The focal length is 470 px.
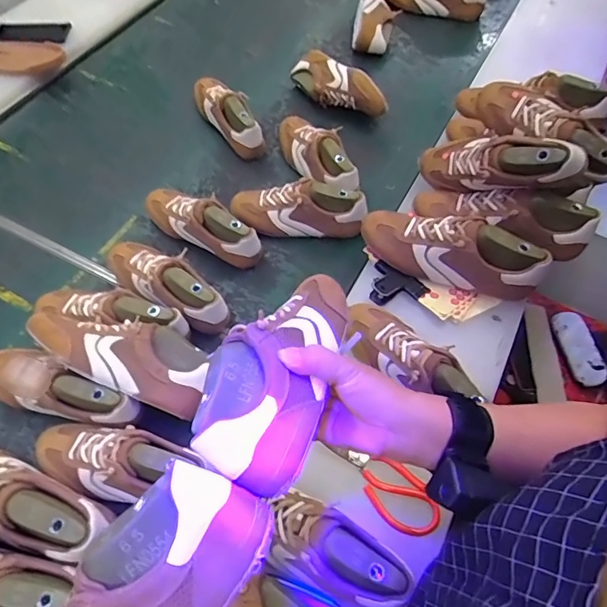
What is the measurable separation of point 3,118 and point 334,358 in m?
1.07

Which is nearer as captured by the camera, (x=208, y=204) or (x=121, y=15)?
(x=208, y=204)

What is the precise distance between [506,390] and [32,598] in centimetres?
83.5

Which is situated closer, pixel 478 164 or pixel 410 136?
pixel 478 164

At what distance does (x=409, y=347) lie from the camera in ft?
1.98

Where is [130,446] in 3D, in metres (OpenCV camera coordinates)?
(-0.210, 0.174, 0.569)

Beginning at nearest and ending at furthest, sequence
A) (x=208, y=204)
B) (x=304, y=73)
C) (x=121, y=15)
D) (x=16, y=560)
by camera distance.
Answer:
(x=16, y=560), (x=208, y=204), (x=304, y=73), (x=121, y=15)

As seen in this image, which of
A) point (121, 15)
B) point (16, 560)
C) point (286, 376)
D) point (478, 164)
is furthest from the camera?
point (121, 15)

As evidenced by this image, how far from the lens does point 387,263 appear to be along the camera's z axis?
73.6 cm

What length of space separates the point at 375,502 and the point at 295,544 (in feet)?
0.43

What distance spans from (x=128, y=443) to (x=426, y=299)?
1.504 feet

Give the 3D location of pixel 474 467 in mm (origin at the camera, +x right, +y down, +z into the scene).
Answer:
(129, 123, 351)

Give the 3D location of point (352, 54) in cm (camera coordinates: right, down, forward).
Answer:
(12.2, -61.5, 115.8)

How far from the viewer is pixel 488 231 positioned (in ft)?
2.17

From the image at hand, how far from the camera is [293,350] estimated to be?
0.38 meters

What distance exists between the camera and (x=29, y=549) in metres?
0.54

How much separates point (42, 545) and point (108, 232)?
1.789ft

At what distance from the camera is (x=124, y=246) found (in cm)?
79.9

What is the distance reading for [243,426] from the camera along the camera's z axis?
33.0cm

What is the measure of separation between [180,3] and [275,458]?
1416mm

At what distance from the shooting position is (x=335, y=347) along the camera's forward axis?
1.348ft

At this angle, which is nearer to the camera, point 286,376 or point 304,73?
point 286,376

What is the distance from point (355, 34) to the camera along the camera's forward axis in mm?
1162
